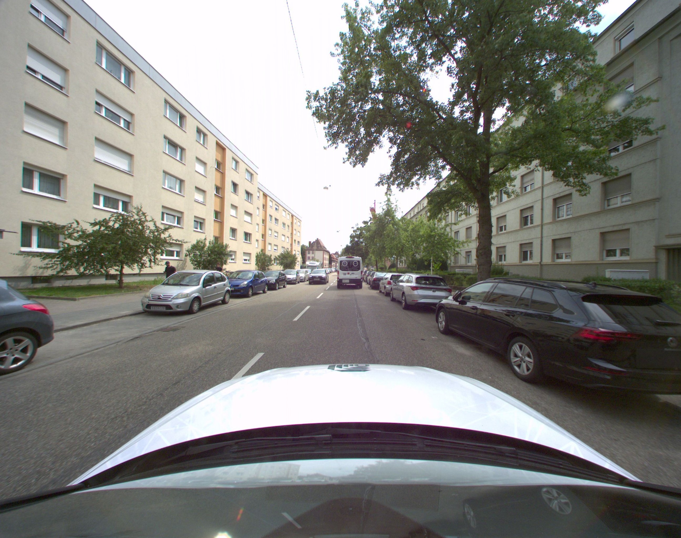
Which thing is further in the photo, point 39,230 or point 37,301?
point 39,230

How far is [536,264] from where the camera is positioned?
20758 millimetres

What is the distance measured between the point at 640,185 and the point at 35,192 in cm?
3079

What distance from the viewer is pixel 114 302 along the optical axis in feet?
33.8

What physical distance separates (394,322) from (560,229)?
18.5 meters

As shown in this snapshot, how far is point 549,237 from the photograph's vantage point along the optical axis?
19.5 metres

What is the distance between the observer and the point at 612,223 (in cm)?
1486

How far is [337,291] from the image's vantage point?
1806 cm

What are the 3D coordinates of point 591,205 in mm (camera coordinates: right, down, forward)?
(15591, -3901, 16167)

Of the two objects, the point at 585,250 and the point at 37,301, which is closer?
the point at 37,301

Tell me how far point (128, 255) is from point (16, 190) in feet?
16.4

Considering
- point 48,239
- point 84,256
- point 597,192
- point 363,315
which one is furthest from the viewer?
point 597,192

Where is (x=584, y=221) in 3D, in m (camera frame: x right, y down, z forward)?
(15.56, -2.93, 16.56)

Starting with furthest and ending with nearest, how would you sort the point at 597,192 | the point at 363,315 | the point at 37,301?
the point at 597,192 > the point at 363,315 > the point at 37,301

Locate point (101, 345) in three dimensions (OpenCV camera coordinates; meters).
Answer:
(-5.05, 1.59, 5.27)

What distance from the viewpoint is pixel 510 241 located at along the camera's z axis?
951 inches

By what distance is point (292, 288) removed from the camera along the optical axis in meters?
22.4

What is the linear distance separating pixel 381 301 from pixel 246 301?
6748 millimetres

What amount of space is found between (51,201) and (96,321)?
35.5 feet

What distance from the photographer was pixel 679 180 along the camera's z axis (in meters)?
12.1

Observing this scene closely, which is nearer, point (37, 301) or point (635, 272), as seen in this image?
point (37, 301)

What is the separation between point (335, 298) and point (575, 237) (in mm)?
16928

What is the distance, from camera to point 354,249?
205 feet
